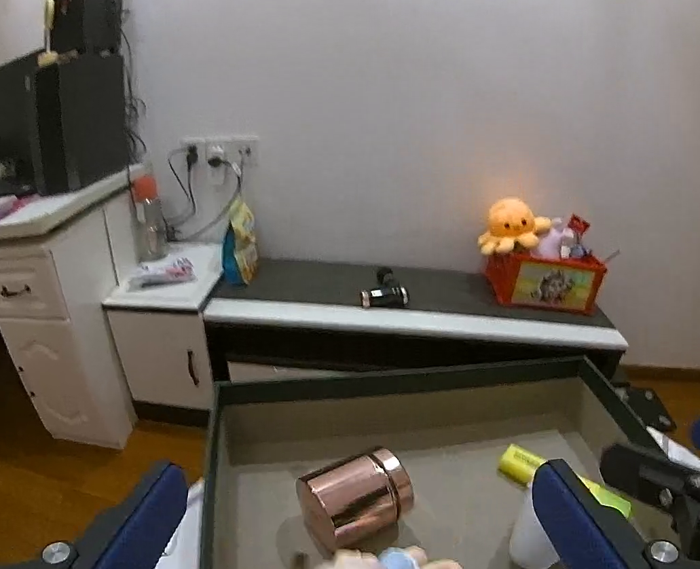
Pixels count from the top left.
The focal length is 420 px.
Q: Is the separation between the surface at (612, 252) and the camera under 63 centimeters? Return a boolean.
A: False
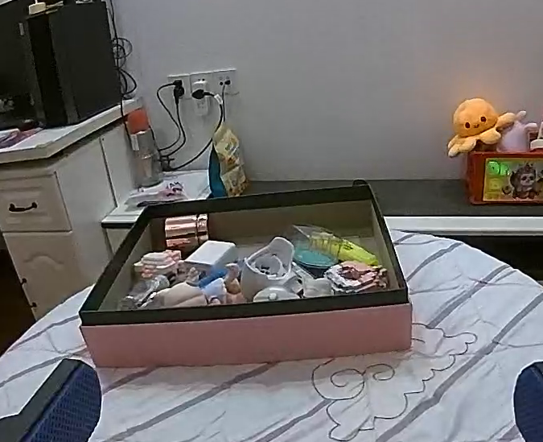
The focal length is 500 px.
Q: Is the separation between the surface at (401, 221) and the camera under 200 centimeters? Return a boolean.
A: True
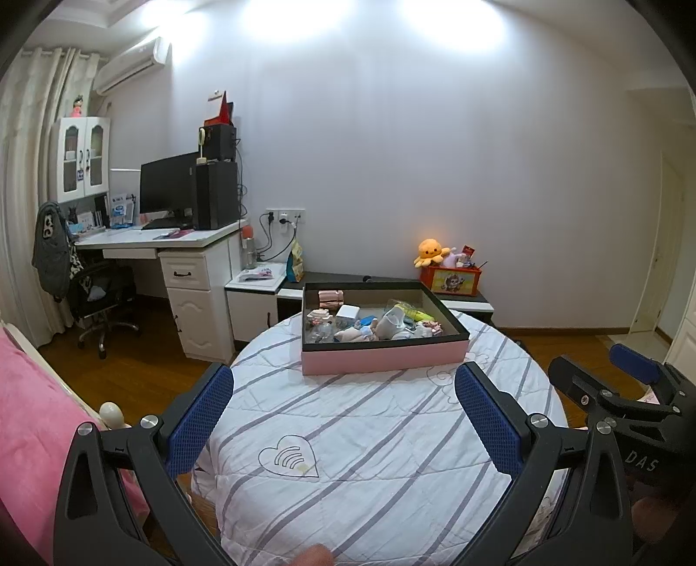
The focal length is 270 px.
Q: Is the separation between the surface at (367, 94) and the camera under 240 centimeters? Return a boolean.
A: True
